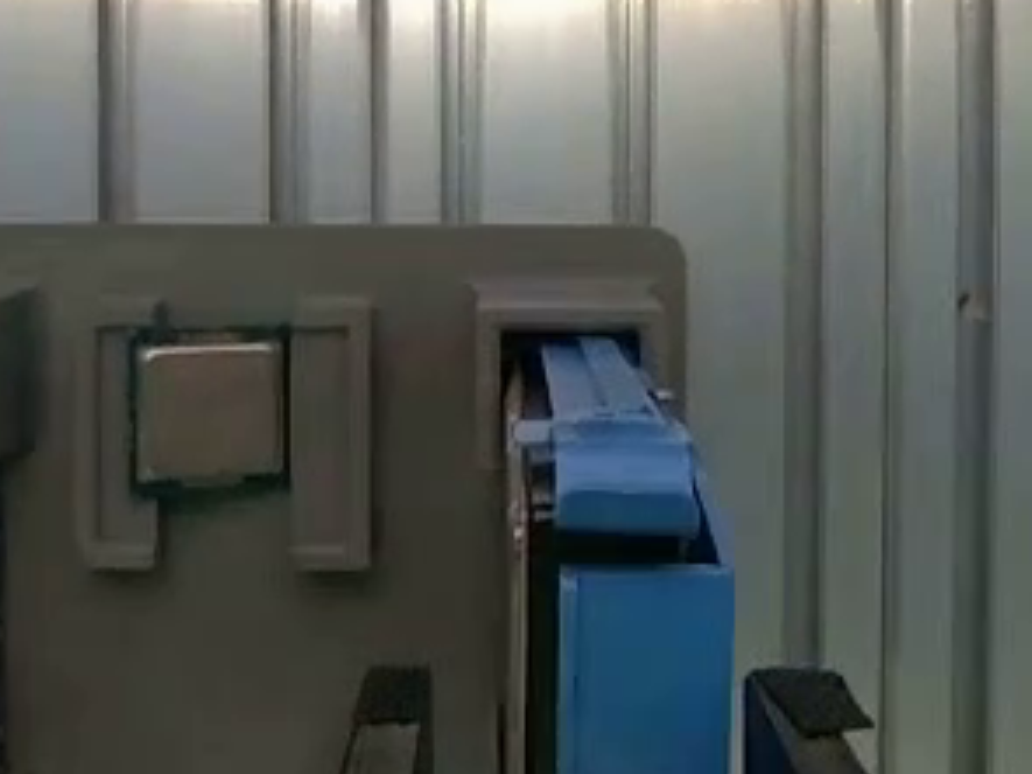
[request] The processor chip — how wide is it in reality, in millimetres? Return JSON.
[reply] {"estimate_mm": 33}
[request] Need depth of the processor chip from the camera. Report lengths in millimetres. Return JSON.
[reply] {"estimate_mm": 305}
